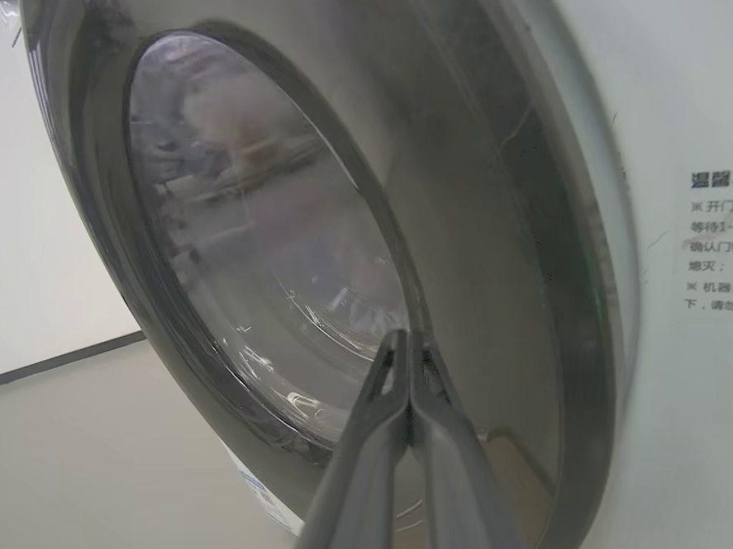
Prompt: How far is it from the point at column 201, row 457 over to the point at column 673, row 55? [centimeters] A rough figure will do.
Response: 96

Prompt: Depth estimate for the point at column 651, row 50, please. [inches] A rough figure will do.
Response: 4

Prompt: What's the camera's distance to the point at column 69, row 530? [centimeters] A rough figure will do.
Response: 76

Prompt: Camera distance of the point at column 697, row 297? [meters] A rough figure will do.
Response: 0.11

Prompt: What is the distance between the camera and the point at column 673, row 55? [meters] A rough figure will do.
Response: 0.09

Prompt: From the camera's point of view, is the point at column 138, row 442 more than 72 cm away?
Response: yep

